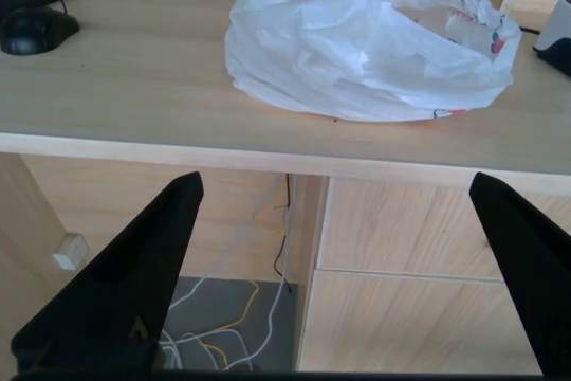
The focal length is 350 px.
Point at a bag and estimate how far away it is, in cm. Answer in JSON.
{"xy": [354, 59], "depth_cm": 22.9}
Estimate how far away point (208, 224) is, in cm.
100.9
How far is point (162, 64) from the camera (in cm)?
36.9
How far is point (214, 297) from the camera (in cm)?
115.6
